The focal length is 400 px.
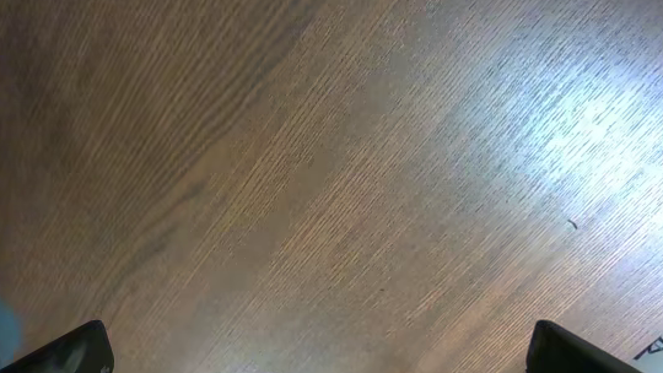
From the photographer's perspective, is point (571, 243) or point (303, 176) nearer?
point (303, 176)

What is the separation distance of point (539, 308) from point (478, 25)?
0.723ft

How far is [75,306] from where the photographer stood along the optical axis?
0.927 ft

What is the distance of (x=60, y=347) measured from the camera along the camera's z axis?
73 millimetres

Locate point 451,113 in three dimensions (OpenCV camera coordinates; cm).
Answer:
(7.5, -4.6, 25.1)

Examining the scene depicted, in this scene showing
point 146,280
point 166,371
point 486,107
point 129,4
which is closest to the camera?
point 129,4

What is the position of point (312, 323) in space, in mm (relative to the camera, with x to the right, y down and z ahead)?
(-14, 105, 302)

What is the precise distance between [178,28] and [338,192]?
0.14 m

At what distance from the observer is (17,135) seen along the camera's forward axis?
23.8 cm

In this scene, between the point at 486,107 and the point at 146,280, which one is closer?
the point at 486,107

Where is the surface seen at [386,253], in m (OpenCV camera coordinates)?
(0.039, 0.048, 0.284)

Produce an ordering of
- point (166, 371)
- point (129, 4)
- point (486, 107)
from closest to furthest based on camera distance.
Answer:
point (129, 4) → point (486, 107) → point (166, 371)

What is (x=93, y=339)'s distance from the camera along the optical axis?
8.0 cm

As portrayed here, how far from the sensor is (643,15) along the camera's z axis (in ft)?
0.78

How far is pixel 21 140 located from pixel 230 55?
14.0 centimetres

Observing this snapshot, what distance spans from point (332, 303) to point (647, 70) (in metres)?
0.26

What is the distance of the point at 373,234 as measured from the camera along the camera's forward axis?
278 mm

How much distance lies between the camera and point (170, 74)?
0.761 ft

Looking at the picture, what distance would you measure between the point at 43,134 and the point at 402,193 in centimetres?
22.8

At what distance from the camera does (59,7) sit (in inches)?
8.50

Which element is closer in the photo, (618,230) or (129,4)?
(129,4)

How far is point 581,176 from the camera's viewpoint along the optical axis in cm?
27.3

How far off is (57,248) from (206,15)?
7.35 inches
